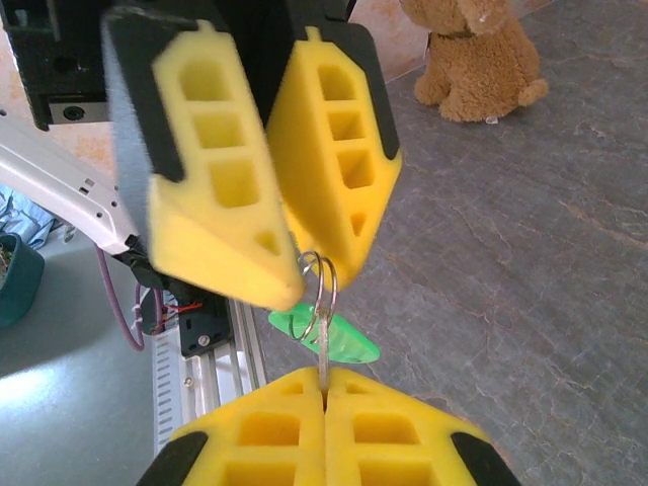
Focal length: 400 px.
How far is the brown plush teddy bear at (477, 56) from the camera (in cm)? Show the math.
Real span: about 13.8 cm
Opposite edges: (427, 65), (534, 47)
Span in pixels = sqrt((534 - 427)^2 + (65 - 47)^2) = 109 px
Depth = focal length * real span / span in pixels = 400 * 13.8 / 109 = 50.6 cm
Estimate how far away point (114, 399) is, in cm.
49.5
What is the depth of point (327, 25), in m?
0.109
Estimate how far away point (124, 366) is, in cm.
52.1
